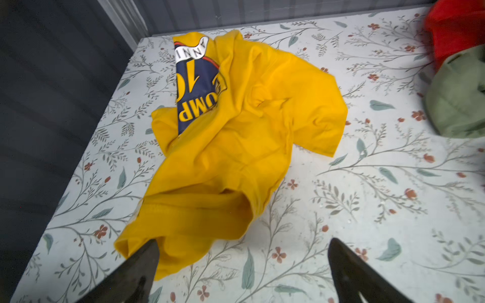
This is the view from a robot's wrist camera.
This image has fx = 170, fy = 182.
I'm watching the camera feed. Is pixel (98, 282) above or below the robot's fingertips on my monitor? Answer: below
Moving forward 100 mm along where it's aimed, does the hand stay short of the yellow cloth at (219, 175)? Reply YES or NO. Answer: NO
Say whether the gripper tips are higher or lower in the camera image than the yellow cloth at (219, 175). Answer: lower
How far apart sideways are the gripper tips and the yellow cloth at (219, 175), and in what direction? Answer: left: 1.9 cm
